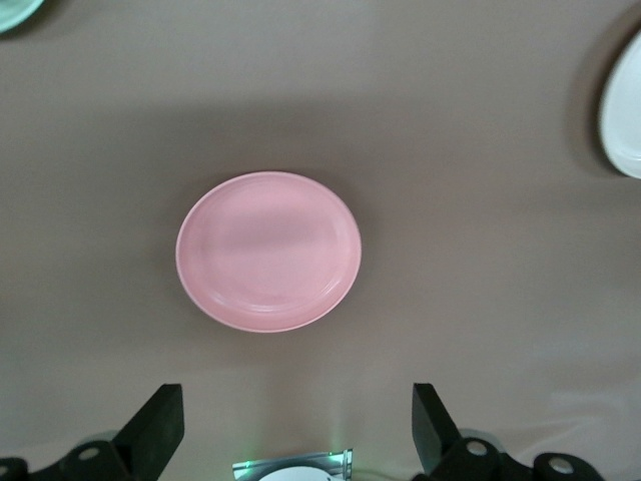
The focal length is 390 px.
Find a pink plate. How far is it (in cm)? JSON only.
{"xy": [267, 248], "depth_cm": 43.7}
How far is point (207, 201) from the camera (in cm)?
38.9
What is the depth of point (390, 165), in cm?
41.6
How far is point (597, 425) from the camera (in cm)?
71.5
